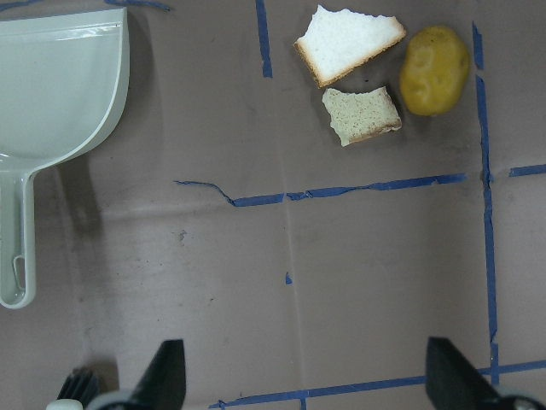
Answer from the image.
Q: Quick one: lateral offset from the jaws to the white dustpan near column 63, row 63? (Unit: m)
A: Left 0.244 m
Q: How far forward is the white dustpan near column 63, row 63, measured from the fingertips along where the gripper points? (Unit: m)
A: Roughly 0.293 m
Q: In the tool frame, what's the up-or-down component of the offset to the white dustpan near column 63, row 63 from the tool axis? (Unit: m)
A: Up 0.181 m
